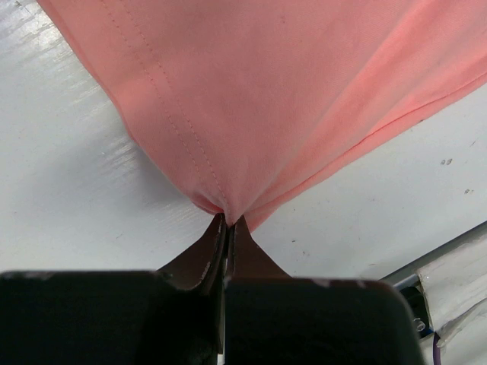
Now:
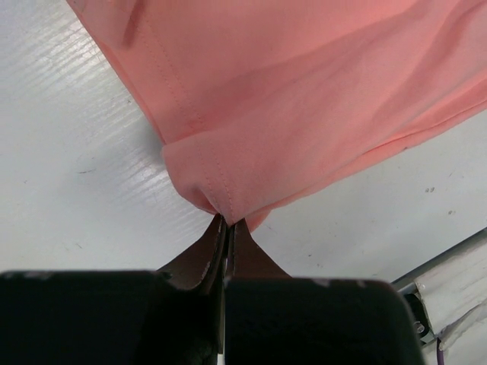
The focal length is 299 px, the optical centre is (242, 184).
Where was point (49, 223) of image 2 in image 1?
out of view
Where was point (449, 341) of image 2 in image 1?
[449, 338]
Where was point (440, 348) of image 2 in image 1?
[438, 345]
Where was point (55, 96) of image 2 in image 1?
out of view
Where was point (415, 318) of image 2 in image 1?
[415, 316]
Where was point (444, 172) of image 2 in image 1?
[466, 141]
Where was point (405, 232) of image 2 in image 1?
[411, 214]
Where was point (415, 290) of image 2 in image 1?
[417, 283]
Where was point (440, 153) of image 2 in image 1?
[464, 115]
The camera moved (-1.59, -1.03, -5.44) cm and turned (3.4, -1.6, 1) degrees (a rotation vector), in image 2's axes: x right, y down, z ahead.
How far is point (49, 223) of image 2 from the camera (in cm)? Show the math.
In image 1: out of view, so can't triangulate
Depth by eye ≈ 19.0 cm
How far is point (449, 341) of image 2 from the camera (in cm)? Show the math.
In image 1: (449, 338)
Lens distortion: small
Without the rotation = (449, 338) rotated by (-3.4, 1.6, -1) degrees = (472, 361)
Disparity in x = 472 - 449 = 23 px
Pixels from centre = 472 - 242 = 230 px
Depth = (focal length × move right - pixels from centre × move ahead) / disparity = (299 × (-1.59) - 230 × (-5.44)) / 23 = (-475.41 - (-1251.2)) / 23 = 775.79 / 23 = 33.7 cm
